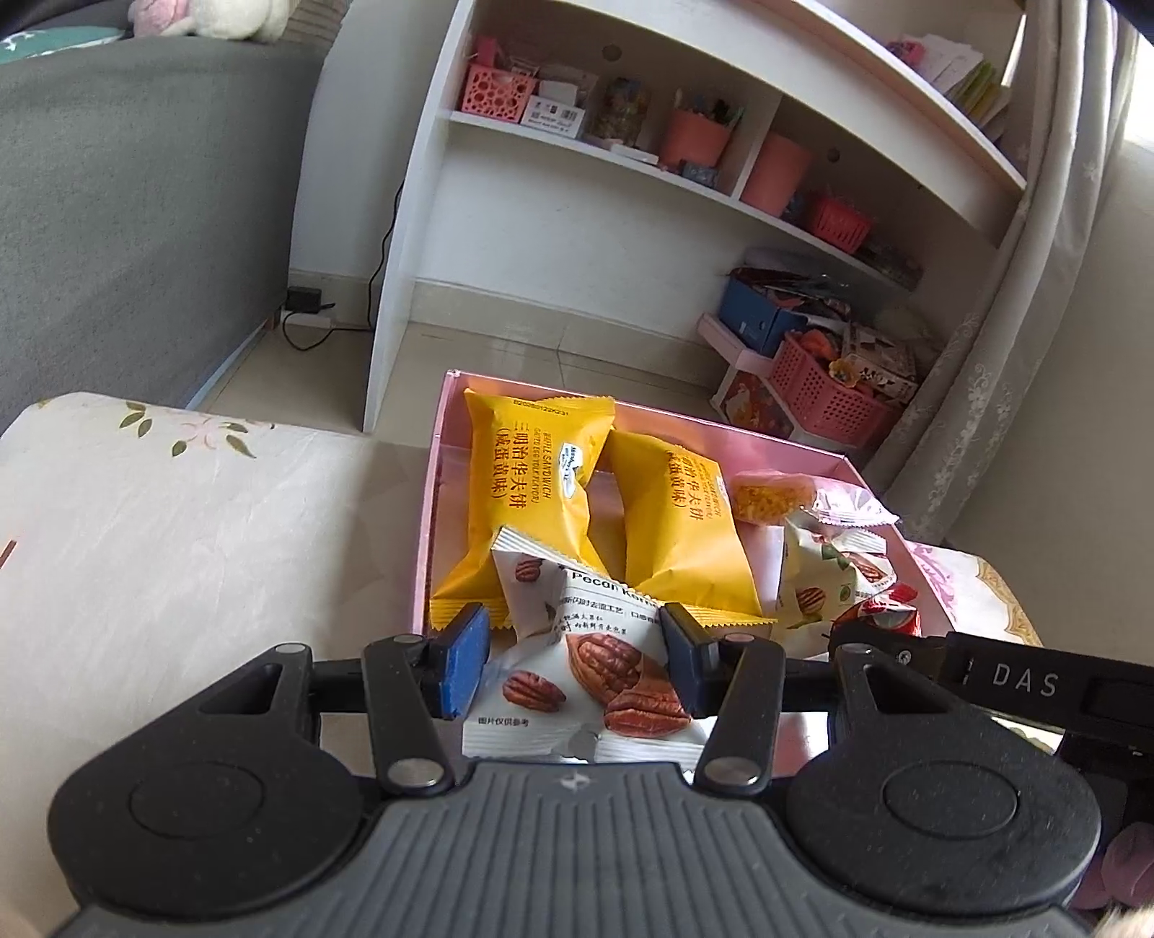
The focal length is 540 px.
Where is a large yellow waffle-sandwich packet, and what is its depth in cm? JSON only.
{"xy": [683, 548], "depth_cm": 20.4}
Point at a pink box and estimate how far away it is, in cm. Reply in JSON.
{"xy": [739, 451], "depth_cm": 29.5}
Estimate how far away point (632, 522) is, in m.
0.23
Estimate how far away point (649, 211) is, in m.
0.94
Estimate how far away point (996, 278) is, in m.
0.56
